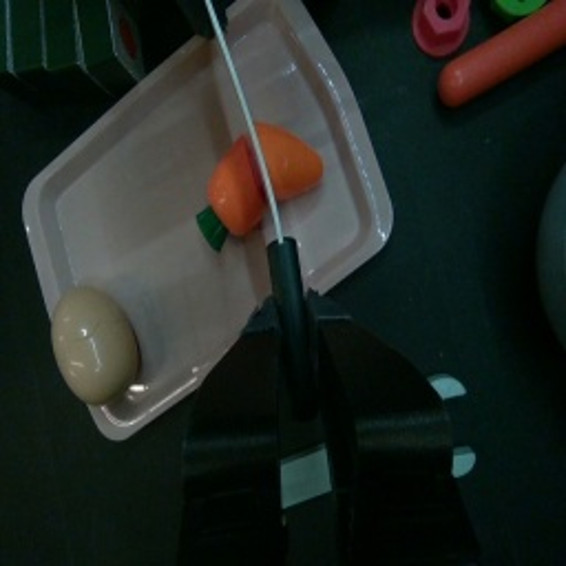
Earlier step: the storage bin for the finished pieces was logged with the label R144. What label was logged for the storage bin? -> R144
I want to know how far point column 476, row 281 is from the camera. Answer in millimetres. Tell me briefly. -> About 206 millimeters from the camera.
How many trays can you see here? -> Just one.
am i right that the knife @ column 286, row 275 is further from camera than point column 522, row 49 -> no
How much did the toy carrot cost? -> I can't tell its price from the photo.
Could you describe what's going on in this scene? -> A black gripper is holding a dark-handled tool with a long thin blade over a pale tray on a dark surface. On the tray are a toy carrot and a smooth beige egg-shaped object. Around it are some green items at the upper left and a few colourful objects at the upper right.
